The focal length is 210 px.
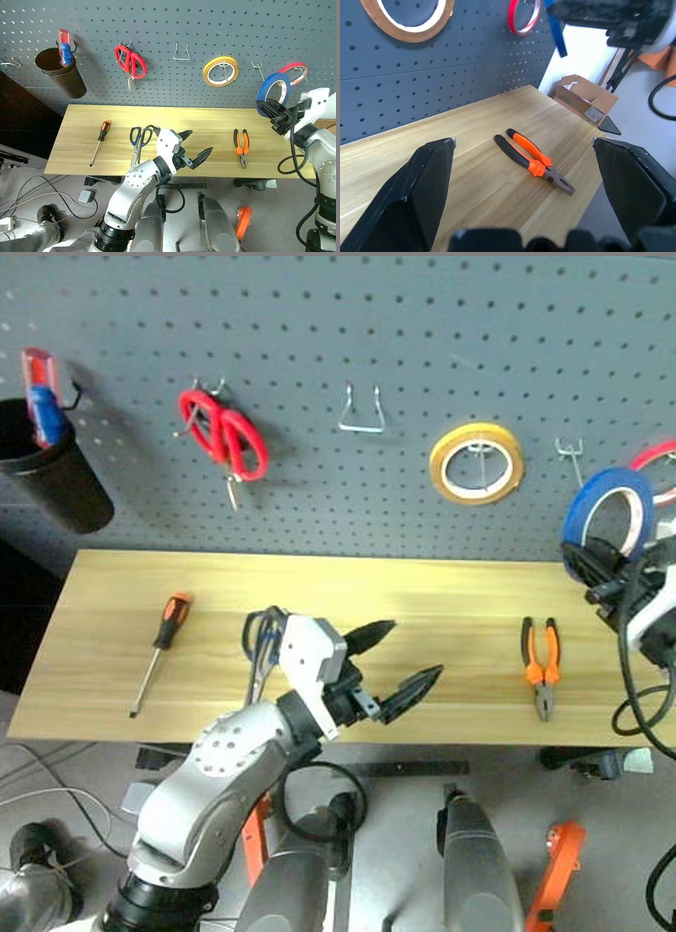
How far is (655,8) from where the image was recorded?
17.7 cm

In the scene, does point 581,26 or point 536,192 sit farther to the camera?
point 536,192

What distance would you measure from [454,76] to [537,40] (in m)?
0.243

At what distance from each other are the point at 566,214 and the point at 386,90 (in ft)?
0.992

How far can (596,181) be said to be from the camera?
367 mm

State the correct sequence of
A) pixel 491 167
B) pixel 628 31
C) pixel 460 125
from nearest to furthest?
1. pixel 628 31
2. pixel 491 167
3. pixel 460 125

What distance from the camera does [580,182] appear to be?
351 mm

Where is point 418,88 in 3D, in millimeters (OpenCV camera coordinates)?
(-133, -60, 312)

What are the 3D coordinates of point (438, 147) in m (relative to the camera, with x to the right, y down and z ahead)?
(-0.028, 0.008, 0.085)

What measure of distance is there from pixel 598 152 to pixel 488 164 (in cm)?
23.6

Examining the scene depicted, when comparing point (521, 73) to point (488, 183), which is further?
point (521, 73)

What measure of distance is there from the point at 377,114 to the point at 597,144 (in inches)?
11.52

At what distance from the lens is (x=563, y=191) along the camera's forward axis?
31.7 centimetres

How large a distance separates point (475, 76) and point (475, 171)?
189 millimetres

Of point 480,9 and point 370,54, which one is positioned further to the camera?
point 480,9

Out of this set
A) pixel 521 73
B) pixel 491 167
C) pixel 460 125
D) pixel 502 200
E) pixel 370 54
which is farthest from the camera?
pixel 521 73

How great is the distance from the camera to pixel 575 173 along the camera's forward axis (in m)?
0.366

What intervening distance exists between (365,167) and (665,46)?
0.356 meters

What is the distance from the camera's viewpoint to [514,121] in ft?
1.434

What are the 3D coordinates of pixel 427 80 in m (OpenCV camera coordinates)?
(-0.122, -0.072, 0.317)

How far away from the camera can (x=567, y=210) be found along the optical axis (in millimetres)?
299

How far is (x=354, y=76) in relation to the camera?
23.5 centimetres

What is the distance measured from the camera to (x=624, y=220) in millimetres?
78
